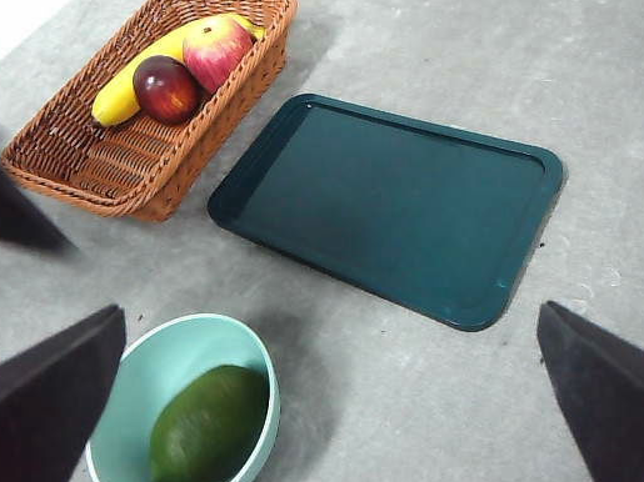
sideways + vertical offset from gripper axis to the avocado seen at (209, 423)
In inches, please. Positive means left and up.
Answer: 2.9, -7.2
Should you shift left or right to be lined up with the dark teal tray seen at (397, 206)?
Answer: right
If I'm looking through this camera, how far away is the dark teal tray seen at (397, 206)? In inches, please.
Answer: 17.9
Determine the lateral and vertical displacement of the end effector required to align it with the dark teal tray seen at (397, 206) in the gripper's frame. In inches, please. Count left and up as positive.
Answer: -2.1, -4.3
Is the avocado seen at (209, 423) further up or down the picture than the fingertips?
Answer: down
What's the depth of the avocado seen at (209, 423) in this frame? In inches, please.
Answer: 13.3
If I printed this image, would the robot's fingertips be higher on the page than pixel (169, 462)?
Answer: yes
